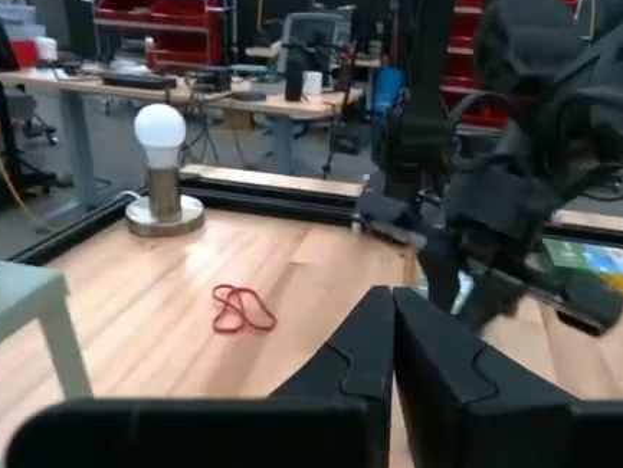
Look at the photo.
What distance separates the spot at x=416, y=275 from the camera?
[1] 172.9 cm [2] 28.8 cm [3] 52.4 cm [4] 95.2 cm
[3]
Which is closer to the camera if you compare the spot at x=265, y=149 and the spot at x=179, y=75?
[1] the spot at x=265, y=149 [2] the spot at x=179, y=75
[2]
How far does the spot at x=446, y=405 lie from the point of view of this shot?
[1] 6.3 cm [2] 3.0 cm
[1]
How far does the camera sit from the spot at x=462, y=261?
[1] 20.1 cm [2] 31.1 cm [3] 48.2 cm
[2]
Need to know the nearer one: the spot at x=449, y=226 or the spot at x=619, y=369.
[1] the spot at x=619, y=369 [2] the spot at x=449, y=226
[2]
